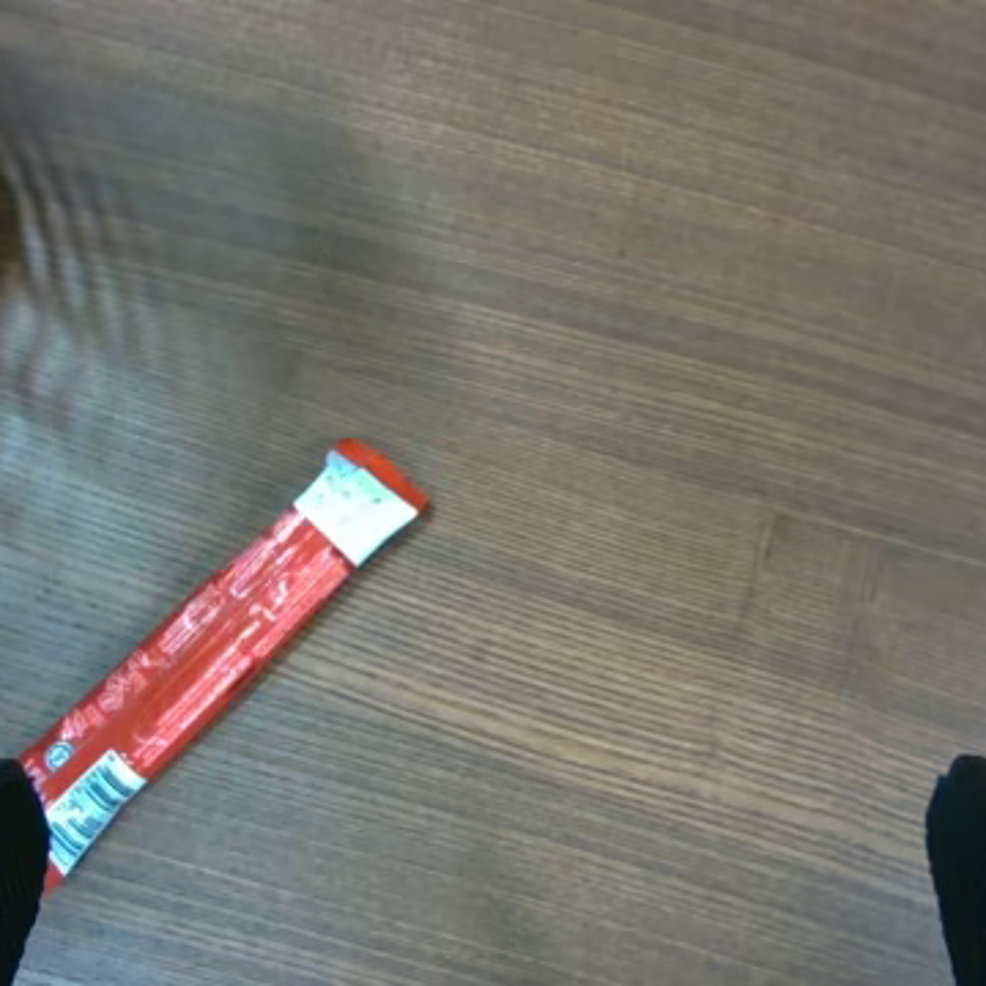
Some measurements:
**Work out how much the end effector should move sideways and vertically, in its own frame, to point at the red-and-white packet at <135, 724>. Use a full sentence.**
In the end effector's frame, pointing the fingers straight at the red-and-white packet at <135, 724> calls for a shift of 0.099 metres to the left and 0.094 metres down.

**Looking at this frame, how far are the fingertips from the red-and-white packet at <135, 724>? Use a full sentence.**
Measured from the fingertips, the red-and-white packet at <135, 724> is 0.183 metres away.

